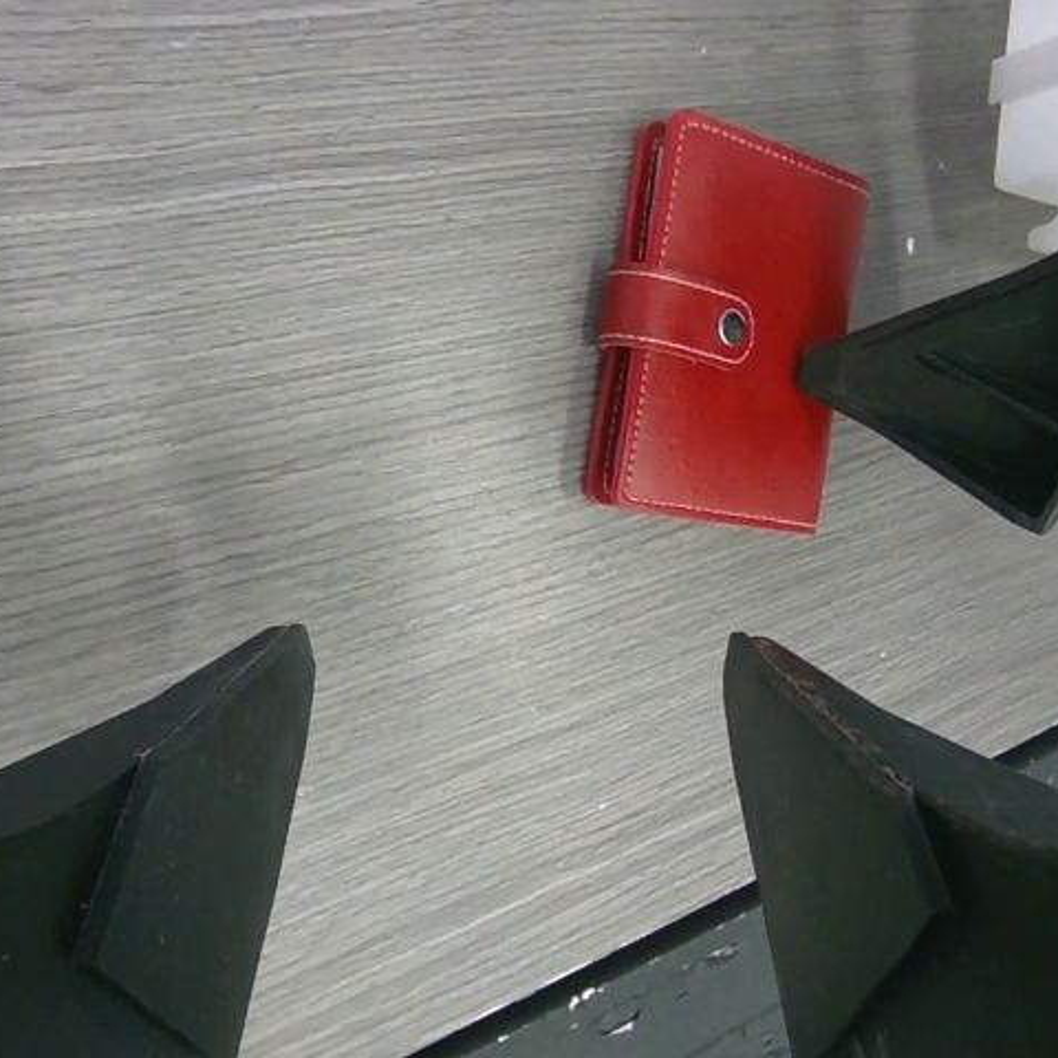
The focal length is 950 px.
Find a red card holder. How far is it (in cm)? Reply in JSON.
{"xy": [748, 214], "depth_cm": 25.6}
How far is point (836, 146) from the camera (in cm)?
28.9
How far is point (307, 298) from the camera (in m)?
0.221
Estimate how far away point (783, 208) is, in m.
0.261
